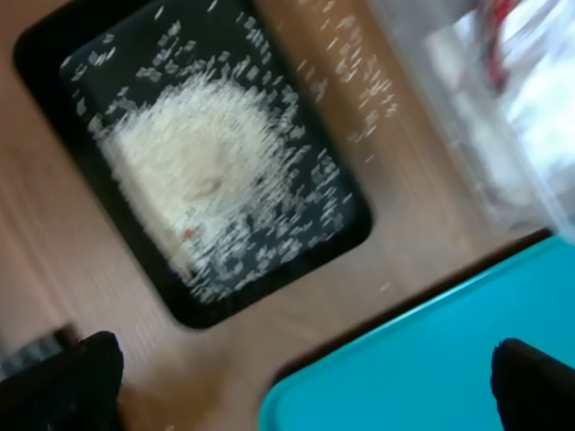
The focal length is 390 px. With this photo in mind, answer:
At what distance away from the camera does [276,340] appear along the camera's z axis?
354 mm

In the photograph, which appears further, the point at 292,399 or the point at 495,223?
the point at 292,399

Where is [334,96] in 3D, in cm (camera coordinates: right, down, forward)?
(4.0, -10.1, 32.8)

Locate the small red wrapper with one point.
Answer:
[498,14]

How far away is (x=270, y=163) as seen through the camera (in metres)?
0.336

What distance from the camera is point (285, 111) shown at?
0.331 metres

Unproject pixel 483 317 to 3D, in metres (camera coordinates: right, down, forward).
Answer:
(0.176, 0.092, 0.338)

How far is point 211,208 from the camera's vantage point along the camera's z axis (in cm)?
34.3

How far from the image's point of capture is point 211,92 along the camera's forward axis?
333 millimetres

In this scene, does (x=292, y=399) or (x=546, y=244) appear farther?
(x=292, y=399)

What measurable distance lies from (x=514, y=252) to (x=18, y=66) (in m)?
0.441

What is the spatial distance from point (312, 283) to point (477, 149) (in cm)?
18.1

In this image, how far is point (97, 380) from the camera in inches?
3.43

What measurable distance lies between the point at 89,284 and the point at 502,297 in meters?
0.370

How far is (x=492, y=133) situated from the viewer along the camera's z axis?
0.978ft

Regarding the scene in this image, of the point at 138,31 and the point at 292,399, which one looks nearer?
the point at 138,31

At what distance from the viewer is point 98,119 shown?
0.342 meters

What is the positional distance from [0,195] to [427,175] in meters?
0.374
